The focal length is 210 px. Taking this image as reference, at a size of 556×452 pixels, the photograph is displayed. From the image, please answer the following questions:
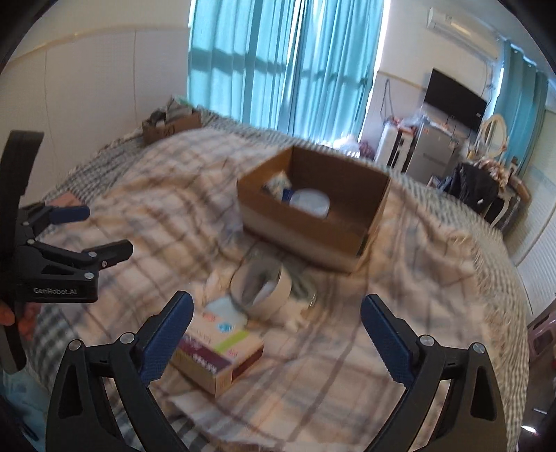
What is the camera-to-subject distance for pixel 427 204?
0.503 metres

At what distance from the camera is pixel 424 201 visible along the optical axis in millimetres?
509

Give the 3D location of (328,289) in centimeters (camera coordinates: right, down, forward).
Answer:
(7.3, 8.1, 29.9)

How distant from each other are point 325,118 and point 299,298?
8.074 feet

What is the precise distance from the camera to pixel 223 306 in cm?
25.4

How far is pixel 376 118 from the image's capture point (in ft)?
6.292

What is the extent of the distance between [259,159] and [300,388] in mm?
504

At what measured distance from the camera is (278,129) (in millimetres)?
2428

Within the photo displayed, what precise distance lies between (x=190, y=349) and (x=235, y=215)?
0.994 feet

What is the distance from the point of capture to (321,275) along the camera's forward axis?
0.309 meters

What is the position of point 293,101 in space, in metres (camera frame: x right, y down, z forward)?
(0.178, -1.535, 2.167)

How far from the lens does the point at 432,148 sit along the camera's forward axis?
4.988 feet

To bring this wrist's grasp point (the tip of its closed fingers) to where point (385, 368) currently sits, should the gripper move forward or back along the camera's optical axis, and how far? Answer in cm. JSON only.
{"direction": "forward", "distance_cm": 2.5}

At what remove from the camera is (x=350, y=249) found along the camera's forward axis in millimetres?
281

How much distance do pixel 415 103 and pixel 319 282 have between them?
2.362m

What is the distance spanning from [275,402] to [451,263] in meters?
0.343

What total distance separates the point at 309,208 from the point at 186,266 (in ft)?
0.661

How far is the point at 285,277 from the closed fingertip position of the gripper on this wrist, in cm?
14.2

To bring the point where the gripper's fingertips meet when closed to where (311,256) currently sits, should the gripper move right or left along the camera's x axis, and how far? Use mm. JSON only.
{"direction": "right", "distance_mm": 51}

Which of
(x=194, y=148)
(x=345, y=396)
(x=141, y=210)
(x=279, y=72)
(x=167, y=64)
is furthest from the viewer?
(x=279, y=72)

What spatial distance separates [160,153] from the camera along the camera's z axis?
1.591 feet

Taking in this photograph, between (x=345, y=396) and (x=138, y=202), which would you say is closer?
(x=345, y=396)

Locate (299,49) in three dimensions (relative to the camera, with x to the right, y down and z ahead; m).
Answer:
(0.240, -2.045, 1.727)

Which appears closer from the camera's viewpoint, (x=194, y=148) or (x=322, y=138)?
(x=194, y=148)

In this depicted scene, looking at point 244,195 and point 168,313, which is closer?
point 168,313

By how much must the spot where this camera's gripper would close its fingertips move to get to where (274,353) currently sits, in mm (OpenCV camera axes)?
(-5, 90, 72)

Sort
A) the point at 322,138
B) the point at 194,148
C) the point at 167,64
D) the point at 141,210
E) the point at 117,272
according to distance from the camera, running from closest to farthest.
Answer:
the point at 117,272 < the point at 141,210 < the point at 194,148 < the point at 167,64 < the point at 322,138
